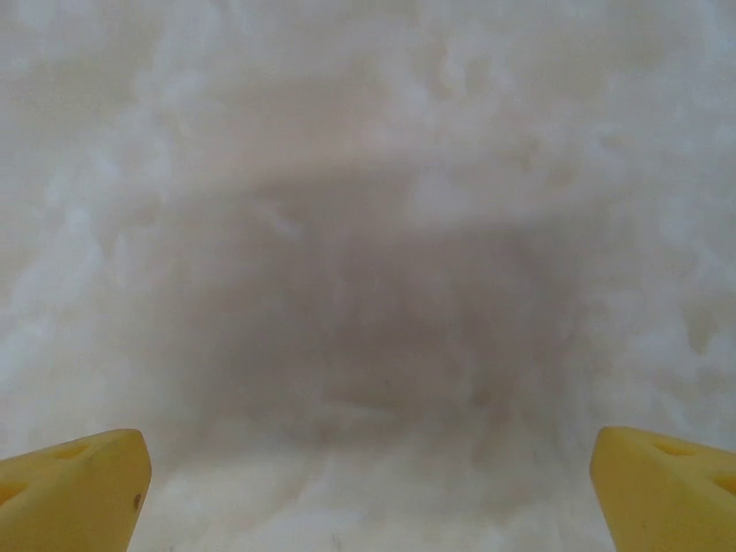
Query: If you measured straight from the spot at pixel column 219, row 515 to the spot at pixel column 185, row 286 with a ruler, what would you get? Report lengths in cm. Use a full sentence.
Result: A string stretched from the spot at pixel column 219, row 515 to the spot at pixel column 185, row 286 would measure 6.7 centimeters.
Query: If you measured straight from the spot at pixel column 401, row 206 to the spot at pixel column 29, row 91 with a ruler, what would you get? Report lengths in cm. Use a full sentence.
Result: A string stretched from the spot at pixel column 401, row 206 to the spot at pixel column 29, row 91 would measure 13.0 centimeters.
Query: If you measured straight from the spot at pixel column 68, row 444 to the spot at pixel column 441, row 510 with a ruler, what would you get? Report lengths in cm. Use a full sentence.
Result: A string stretched from the spot at pixel column 68, row 444 to the spot at pixel column 441, row 510 would measure 9.5 centimeters.
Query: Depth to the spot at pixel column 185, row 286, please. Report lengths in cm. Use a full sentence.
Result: The spot at pixel column 185, row 286 sits 13.8 centimeters from the camera.
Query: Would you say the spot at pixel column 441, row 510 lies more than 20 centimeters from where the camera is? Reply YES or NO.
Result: NO
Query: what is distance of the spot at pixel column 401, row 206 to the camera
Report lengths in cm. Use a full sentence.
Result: Along the camera's viewing axis, the spot at pixel column 401, row 206 is 14.3 centimeters out.
